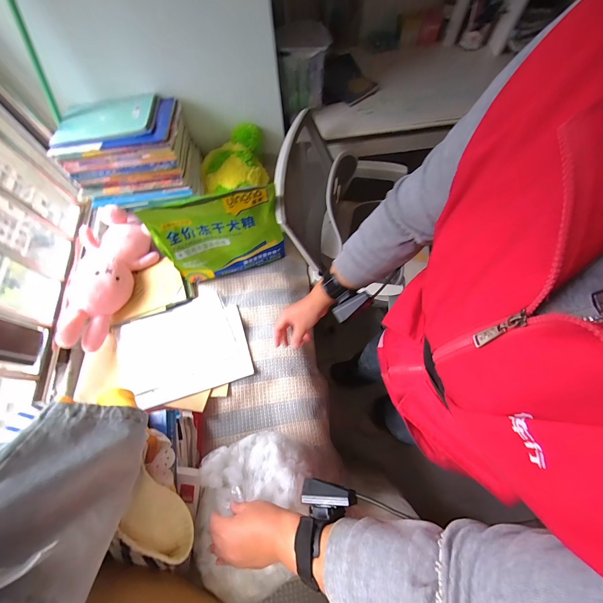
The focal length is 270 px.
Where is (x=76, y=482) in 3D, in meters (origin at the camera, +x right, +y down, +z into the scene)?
(-0.284, 0.228, 0.341)

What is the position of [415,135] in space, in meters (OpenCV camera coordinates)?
(0.441, -0.642, 1.046)

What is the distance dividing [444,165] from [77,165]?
89.4 centimetres

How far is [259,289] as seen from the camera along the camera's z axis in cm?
80.2

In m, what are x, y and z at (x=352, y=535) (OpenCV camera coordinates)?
(0.055, 0.253, 0.293)

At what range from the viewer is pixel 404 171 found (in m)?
1.067

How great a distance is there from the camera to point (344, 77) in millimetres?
1032

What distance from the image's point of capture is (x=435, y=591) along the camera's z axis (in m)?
0.224

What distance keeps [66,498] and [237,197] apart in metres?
0.576

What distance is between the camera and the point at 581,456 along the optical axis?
15.3 cm

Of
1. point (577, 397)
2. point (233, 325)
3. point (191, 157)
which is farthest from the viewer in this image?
point (191, 157)

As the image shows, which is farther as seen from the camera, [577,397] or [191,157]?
[191,157]

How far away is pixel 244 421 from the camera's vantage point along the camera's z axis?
65.6cm

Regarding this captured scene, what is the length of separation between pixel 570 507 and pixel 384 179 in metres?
1.107

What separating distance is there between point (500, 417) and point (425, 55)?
159.0 cm

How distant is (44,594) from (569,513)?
0.443 metres

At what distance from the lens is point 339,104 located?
0.995 m

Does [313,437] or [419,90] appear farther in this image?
[419,90]

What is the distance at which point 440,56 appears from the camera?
3.897 ft

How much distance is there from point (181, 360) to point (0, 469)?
1.339 feet

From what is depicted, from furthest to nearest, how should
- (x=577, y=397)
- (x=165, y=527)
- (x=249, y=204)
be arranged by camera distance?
(x=249, y=204), (x=165, y=527), (x=577, y=397)

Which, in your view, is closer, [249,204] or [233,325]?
[249,204]

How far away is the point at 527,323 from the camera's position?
0.554ft
